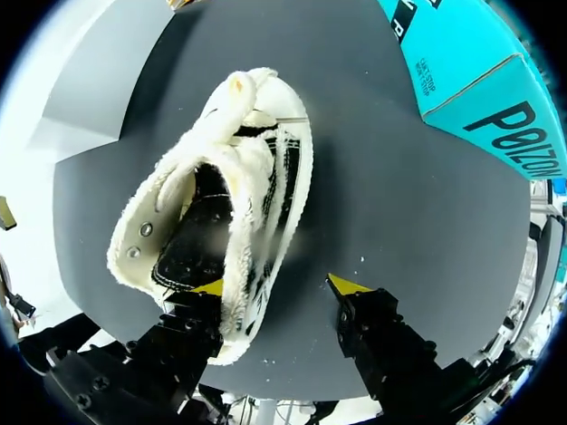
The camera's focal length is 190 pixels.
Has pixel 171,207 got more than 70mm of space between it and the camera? yep
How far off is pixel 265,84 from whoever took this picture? Somewhere near 108mm.
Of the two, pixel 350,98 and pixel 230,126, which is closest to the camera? Should be pixel 230,126.
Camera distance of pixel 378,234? Roughly 163mm from the viewpoint.
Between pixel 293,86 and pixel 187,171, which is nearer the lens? Pixel 187,171, by the look of it.
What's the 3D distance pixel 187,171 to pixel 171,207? They're about 28mm apart.
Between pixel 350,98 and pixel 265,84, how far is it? About 97mm apart.
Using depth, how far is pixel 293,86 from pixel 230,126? Roughly 120mm.
